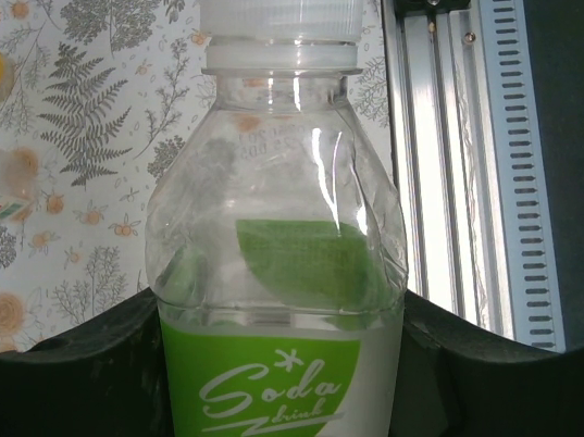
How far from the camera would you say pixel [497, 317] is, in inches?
14.7 inches.
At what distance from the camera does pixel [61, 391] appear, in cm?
5.1 centimeters.
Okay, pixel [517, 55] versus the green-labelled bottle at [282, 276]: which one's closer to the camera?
The green-labelled bottle at [282, 276].
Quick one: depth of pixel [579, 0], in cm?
40.3 centimeters.
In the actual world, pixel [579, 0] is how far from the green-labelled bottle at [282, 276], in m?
0.470 meters.
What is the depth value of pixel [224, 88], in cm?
8.9 centimeters.
